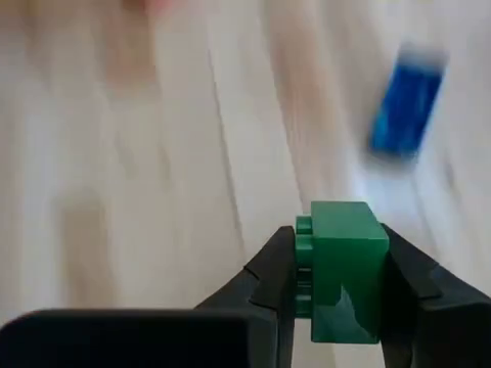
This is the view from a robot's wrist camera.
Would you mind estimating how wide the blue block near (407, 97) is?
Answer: Close to 3.2cm.
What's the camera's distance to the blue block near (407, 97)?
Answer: Maybe 21.3cm.
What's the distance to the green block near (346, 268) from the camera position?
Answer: About 8.1cm from the camera.
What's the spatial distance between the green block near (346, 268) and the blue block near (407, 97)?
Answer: Roughly 16.6cm.
